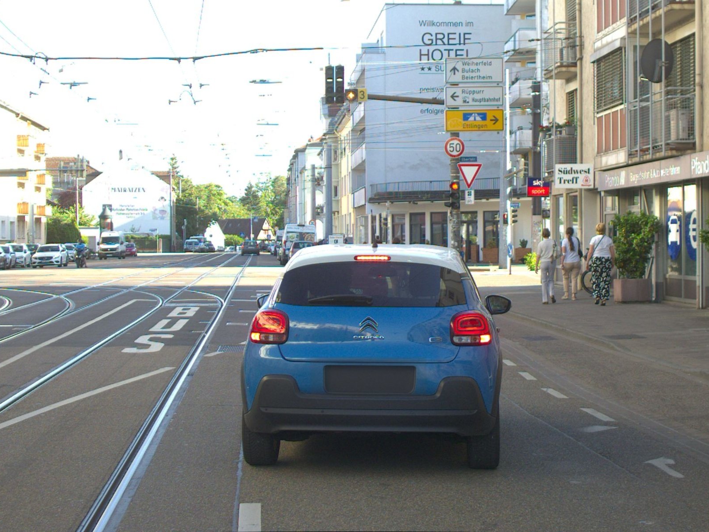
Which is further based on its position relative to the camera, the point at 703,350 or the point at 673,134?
the point at 673,134

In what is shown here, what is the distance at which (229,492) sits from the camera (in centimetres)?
909

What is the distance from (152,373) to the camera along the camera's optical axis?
54.6 feet

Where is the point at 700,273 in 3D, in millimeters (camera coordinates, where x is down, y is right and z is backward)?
(152, 6899, -30363)

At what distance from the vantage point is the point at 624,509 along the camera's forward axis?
8.59 meters

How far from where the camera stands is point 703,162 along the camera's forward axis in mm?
27839

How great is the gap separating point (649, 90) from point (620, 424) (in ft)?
66.7

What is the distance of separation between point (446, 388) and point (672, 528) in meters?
1.70

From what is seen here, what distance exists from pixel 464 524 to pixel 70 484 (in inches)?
102

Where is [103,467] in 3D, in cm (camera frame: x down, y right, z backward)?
(130, -164, -988)

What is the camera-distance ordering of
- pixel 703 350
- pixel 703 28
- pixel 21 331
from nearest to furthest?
pixel 703 350
pixel 21 331
pixel 703 28

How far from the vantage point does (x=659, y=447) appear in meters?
11.2

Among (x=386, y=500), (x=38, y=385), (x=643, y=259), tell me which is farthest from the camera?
(x=643, y=259)

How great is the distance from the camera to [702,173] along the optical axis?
2790 cm

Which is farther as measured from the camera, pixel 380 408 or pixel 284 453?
pixel 284 453

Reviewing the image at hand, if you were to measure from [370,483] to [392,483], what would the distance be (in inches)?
6.1

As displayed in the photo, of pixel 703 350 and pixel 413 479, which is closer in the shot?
pixel 413 479

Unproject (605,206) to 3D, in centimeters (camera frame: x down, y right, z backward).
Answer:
(-153, 645, -3917)

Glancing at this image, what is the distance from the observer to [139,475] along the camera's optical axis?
32.4ft

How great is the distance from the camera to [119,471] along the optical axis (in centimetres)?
982

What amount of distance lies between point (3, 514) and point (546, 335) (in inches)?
667

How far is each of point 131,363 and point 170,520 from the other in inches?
395

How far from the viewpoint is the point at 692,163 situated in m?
28.6
